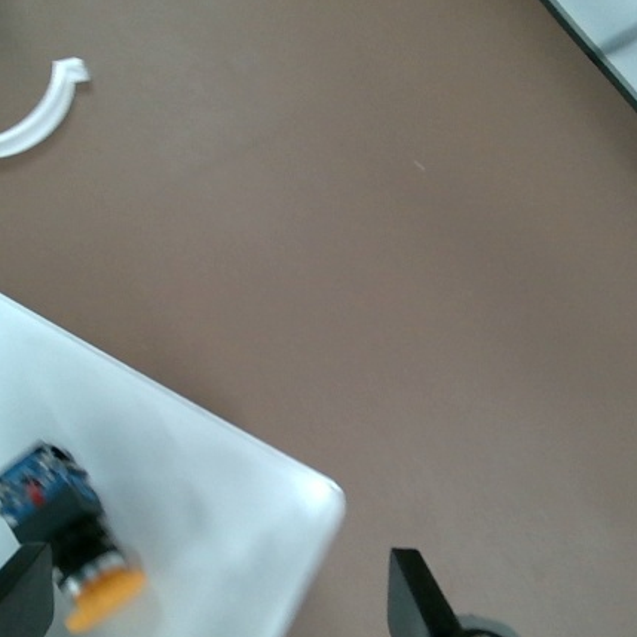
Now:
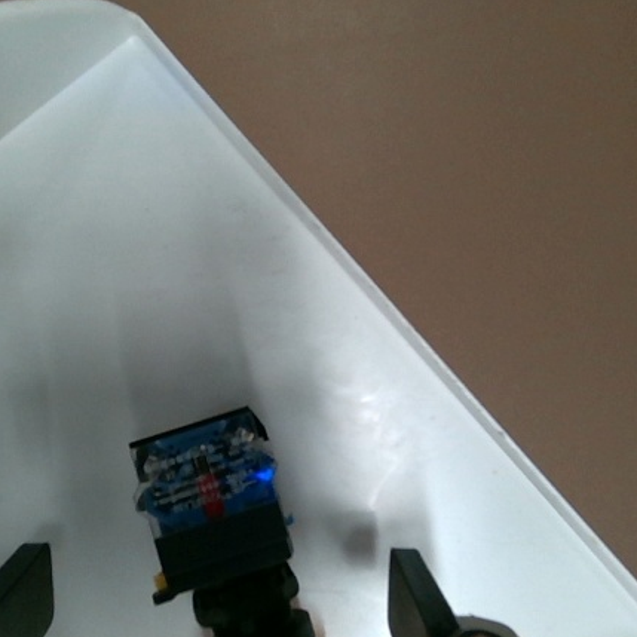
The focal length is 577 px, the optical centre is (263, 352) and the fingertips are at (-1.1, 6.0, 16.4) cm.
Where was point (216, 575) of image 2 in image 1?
[48, 535]
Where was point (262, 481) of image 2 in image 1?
[60, 479]
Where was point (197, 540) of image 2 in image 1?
[34, 521]
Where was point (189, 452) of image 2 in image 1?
[19, 477]
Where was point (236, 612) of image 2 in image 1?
[61, 549]
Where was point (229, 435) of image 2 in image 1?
[38, 461]
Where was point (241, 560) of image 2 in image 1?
[58, 523]
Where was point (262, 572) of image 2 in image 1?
[73, 525]
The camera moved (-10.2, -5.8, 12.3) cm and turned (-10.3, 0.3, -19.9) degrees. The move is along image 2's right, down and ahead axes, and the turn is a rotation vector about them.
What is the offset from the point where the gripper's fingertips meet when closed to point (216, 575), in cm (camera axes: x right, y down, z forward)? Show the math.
Match in image 1: (48, 535)
Lens distortion: small
Corrected for the turn = (48, 535) rotated by (10.3, -0.3, 19.9) degrees = (20, 347)
Disparity in y = 347 - 575 = -228 px
Pixels from centre = 347 - 352 = -5 px
Depth = (focal length * move down - pixels from centre * move ahead) / disparity = (577 * (-5.8) - (-5) * 12.3) / (-228) = (-3346.6 - (-61.5)) / (-228) = -3285.1 / (-228) = 14.4 cm
Right of the camera = (x - centre x) * depth / focal length = (216 - 263) * 14.4 / 577 = -1.2 cm
Down from the camera = (y - centre y) * depth / focal length = (575 - 352) * 14.4 / 577 = 5.6 cm
Offset = (right, down, depth) - fingertips = (-1.2, 5.6, 14.4) - (-1.1, 6.0, 16.4) = (-0.1, -0.4, -2.0) cm
Between the fingers? yes
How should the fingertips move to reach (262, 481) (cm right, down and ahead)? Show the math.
Match in image 1: (60, 479)
Lens distortion: small
Corrected for the turn = (60, 479) rotated by (10.3, -0.3, 19.9) degrees = (46, 300)
Disparity in x = 46 - 262 = -216 px
Pixels from centre = 46 - 263 = -217 px
Depth = (focal length * move right - pixels from centre * move ahead) / disparity = (577 * (-10.2) - (-217) * 12.3) / (-216) = (-5885.4 - (-2669.1)) / (-216) = -3216.3 / (-216) = 14.9 cm
Right of the camera = (x - centre x) * depth / focal length = (262 - 263) * 14.9 / 577 = 0.0 cm
Down from the camera = (y - centre y) * depth / focal length = (481 - 352) * 14.9 / 577 = 3.3 cm
Offset = (right, down, depth) - fingertips = (0.0, 3.3, 14.9) - (-1.1, 6.0, 16.4) = (1.1, -2.7, -1.5) cm
Between the fingers? no
